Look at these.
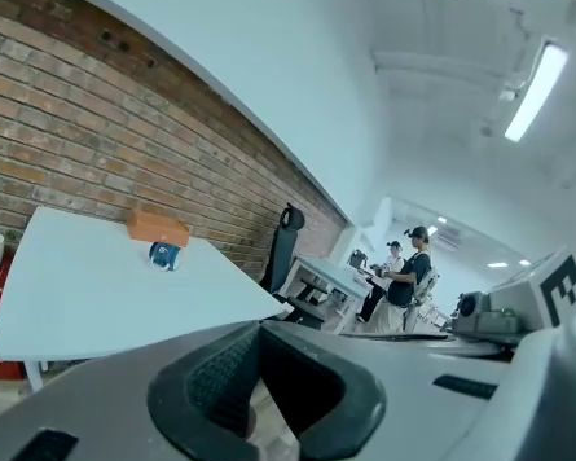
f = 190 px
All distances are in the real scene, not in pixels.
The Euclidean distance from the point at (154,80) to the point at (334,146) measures 1.32 m.
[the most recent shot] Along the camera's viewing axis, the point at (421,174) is 2.70 m out.
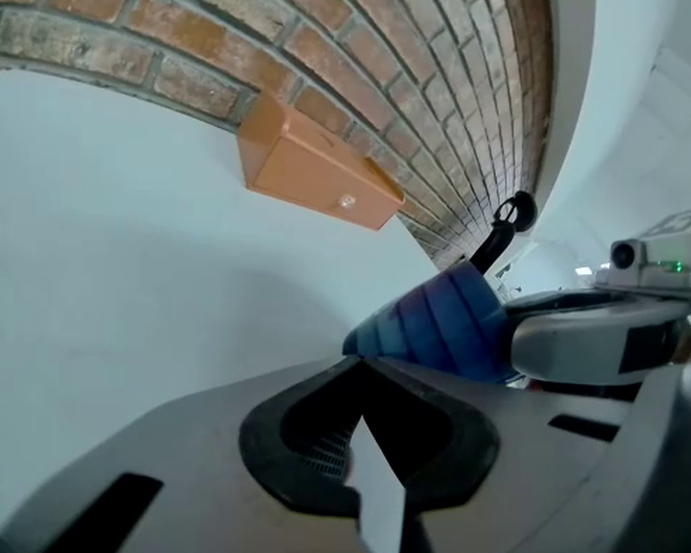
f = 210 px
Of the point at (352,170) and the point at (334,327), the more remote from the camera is the point at (352,170).
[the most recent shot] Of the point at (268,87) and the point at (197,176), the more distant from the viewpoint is the point at (268,87).
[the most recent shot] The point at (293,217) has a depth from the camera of 0.22 m.
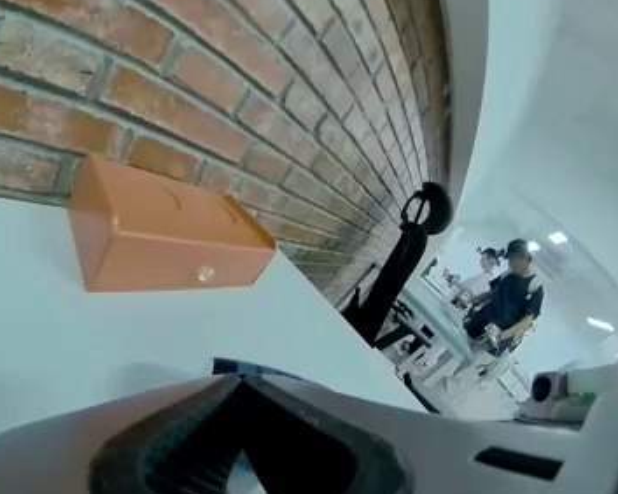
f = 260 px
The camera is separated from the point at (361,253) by 1.33 m.
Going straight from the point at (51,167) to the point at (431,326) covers 1.80 m.
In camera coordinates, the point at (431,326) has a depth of 1.57 m.
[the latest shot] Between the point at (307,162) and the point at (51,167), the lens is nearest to the point at (51,167).
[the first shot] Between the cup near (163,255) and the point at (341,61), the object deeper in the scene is the point at (341,61).
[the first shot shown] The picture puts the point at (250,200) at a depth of 1.20 m.
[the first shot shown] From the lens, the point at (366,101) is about 1.69 m away.
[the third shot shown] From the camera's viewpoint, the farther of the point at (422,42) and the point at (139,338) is the point at (422,42).
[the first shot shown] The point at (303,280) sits 1.62 m from the camera.
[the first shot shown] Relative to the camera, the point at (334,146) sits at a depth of 1.51 m.
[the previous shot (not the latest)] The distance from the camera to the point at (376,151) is 0.39 m.
